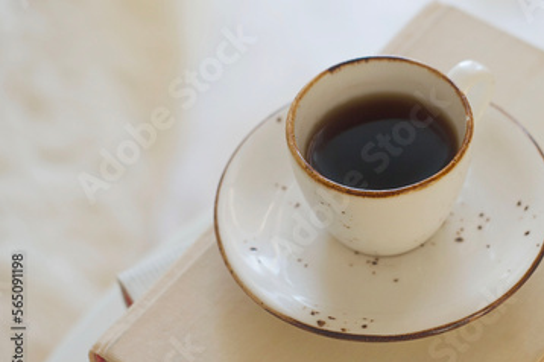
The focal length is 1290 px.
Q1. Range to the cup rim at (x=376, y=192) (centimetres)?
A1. Its depth is about 42.1 centimeters.

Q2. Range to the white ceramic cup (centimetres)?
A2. Its depth is about 42.4 centimeters.

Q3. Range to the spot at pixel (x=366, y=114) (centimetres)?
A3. Its depth is about 46.5 centimeters.

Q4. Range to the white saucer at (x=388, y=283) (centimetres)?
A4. Its depth is about 44.5 centimeters.

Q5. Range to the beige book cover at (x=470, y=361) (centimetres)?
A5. Its depth is about 44.1 centimeters.

